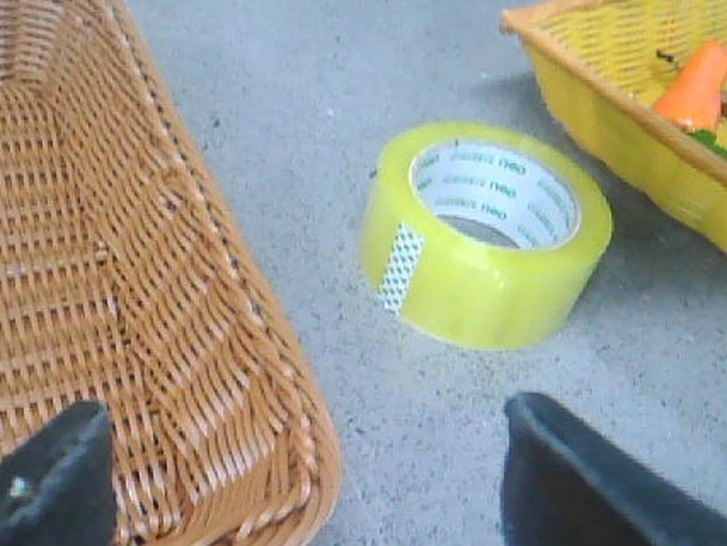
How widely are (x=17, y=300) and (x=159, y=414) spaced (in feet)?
0.262

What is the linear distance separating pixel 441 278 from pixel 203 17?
0.906 feet

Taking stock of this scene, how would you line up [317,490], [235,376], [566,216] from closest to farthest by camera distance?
[317,490], [235,376], [566,216]

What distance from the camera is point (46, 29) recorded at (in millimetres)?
416

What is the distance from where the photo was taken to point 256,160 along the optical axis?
1.469 ft

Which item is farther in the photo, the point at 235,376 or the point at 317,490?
the point at 235,376

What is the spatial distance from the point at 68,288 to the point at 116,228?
32 millimetres

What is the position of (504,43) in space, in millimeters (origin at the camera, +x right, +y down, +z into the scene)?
(99, -162, 597)

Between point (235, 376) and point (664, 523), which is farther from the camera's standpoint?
point (235, 376)

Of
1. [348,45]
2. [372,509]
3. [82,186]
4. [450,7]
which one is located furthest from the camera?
[450,7]

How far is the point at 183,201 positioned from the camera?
31.9cm

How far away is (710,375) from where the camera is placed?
406mm

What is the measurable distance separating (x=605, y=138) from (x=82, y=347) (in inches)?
11.88

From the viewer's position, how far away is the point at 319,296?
38.9cm

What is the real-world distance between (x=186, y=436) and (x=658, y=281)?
0.881ft

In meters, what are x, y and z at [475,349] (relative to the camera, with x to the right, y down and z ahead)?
(0.051, 0.035, 0.388)

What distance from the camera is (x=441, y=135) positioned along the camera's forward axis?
41.9 cm

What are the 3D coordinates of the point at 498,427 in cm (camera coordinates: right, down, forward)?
(5.6, 6.5, 35.8)

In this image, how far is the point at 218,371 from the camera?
0.286m

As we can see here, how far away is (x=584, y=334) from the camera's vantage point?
1.344ft

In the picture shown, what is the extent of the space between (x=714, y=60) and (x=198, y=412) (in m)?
0.419

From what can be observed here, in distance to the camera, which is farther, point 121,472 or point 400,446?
point 400,446

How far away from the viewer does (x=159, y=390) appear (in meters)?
0.306
